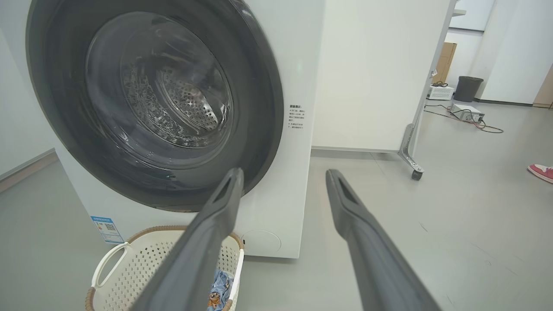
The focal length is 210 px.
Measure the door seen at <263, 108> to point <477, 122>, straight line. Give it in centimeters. 222.8 centimeters
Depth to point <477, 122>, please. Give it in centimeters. 172.8 centimeters
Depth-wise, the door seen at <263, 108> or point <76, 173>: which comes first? The door seen at <263, 108>
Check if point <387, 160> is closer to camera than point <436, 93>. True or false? True
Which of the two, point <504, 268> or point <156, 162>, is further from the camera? Point <504, 268>
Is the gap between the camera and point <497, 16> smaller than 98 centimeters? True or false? False
